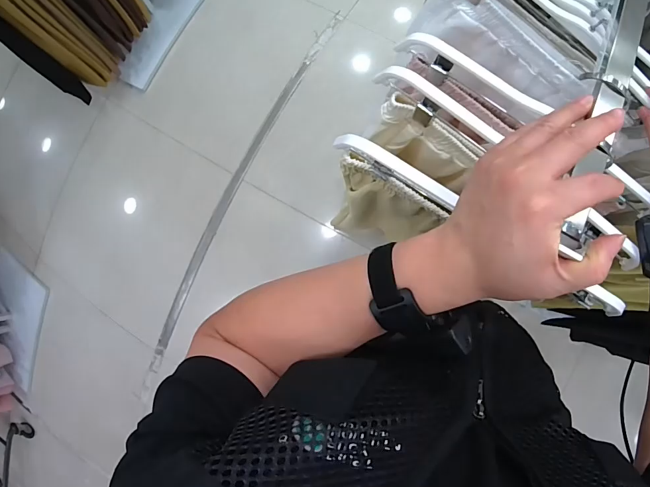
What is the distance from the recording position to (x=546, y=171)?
224 millimetres

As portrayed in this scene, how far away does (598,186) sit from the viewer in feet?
0.701

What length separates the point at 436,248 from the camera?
287mm

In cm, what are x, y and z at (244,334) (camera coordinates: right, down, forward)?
(-7.2, 7.9, 34.5)

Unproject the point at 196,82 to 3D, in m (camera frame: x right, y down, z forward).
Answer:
(-0.564, -0.638, 1.543)

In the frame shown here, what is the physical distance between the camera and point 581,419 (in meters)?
1.477

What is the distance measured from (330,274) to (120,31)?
142.7cm

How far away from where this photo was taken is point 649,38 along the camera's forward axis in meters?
0.375

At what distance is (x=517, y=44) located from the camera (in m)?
0.426

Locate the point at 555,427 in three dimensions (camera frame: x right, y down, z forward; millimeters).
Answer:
(168, 150, 256)

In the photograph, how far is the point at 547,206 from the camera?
217 mm

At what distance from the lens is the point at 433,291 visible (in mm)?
283

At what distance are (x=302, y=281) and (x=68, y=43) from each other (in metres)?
1.313

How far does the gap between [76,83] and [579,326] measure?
2004mm

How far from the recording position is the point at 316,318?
1.046 ft
